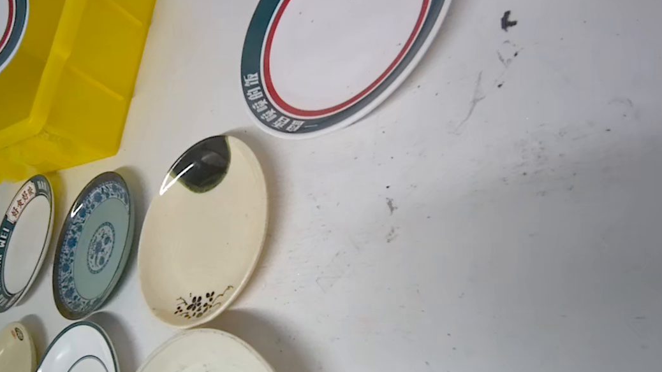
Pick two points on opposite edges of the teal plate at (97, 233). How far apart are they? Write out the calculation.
True size ≈ 14.9 cm
Edge pixels: (80, 318), (108, 172)
Size in the image = √((108 − 80)² + (318 − 172)²) = 149 px
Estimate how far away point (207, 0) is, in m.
0.467
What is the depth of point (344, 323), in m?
0.260
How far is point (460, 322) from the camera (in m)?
0.219
